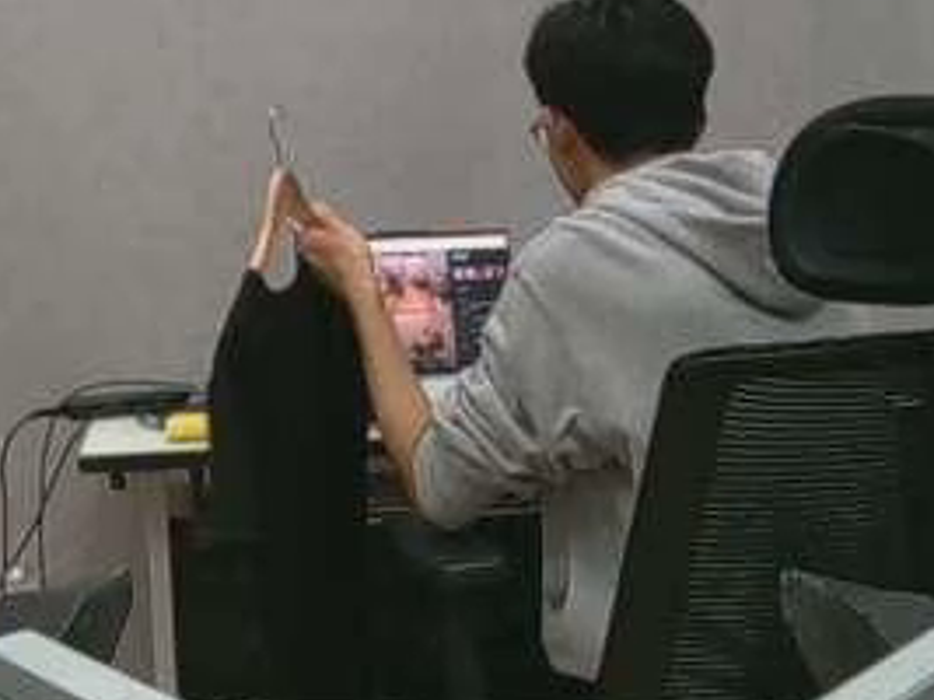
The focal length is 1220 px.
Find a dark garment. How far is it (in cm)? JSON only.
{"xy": [288, 488], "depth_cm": 128.1}
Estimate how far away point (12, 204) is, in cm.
200.1
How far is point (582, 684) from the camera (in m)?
1.213
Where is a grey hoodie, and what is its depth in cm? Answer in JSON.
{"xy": [603, 327], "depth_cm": 114.7}
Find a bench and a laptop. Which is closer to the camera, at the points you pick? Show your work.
Bench: pixel (134, 449), depth ≈ 162.7 cm
Laptop: pixel (435, 299), depth ≈ 195.7 cm
Compare the depths: 162.7 < 195.7
Answer: bench
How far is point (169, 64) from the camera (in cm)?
203.5
